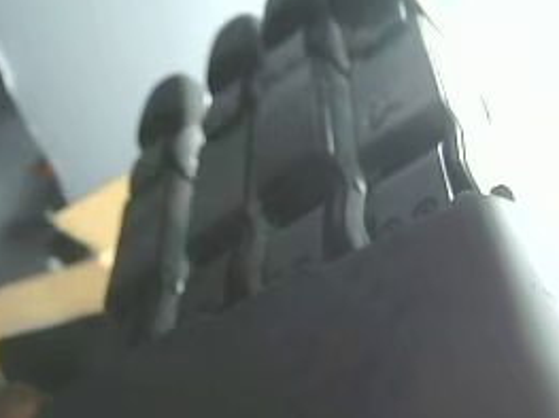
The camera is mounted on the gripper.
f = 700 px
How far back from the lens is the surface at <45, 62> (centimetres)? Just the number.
29.9
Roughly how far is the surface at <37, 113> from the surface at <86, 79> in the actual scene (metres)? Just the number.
0.026
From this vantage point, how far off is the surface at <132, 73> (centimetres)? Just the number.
29.5
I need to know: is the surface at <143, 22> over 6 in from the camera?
Yes
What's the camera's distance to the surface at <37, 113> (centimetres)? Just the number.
29.3
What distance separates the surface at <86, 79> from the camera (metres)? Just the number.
0.295
